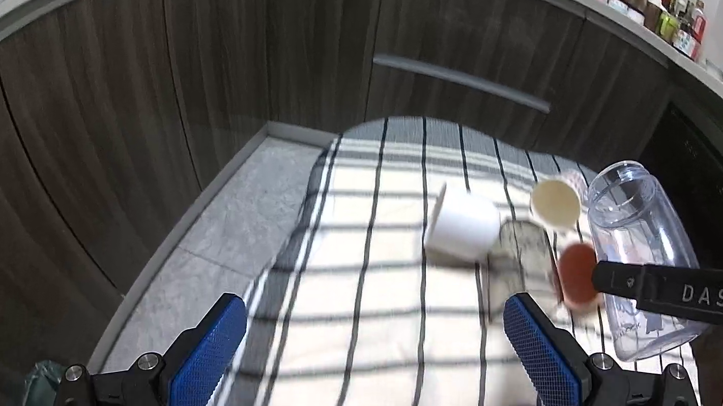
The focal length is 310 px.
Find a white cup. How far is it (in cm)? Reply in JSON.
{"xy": [464, 221], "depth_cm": 28.3}
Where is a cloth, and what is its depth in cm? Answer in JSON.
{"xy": [377, 393], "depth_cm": 21.7}
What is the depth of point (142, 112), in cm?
52.1
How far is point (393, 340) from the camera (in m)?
0.252
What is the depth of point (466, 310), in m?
0.281
